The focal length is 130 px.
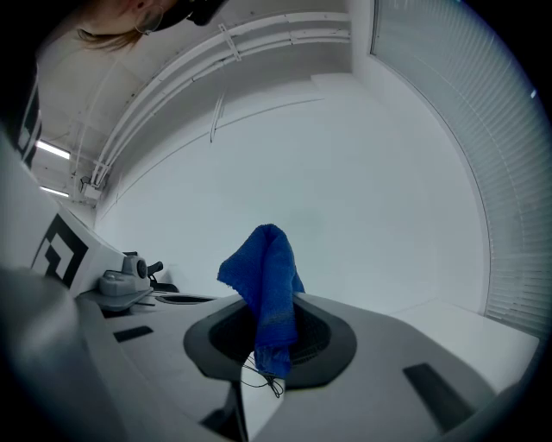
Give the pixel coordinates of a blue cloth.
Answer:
(268, 280)

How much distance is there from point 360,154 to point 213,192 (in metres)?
0.873

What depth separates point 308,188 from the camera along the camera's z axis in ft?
2.043

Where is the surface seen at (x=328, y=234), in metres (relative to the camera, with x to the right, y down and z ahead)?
(0.250, 0.053, 0.573)

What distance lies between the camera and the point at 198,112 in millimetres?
992

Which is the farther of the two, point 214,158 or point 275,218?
point 214,158

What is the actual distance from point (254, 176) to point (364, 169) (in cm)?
58.6

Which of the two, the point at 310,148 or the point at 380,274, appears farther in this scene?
the point at 310,148

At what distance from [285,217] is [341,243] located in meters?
0.287

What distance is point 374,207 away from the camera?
0.529 meters

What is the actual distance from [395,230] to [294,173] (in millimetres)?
576

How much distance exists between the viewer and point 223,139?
0.813m

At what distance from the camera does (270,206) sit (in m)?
0.658

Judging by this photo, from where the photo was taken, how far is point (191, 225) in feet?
2.531

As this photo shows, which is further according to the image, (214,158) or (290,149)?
(214,158)

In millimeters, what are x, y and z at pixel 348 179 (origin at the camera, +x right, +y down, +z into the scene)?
(371, -212, 576)

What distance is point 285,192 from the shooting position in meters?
0.649

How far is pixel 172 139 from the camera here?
102.1 centimetres
